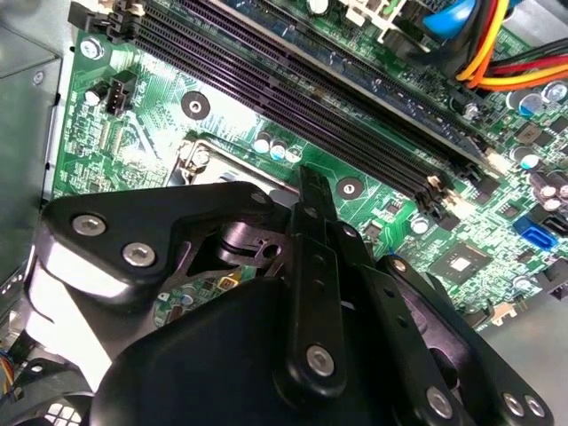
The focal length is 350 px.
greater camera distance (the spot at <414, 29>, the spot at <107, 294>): spot at <414, 29>
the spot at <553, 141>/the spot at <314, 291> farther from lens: spot at <553, 141>
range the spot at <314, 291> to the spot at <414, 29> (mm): 82
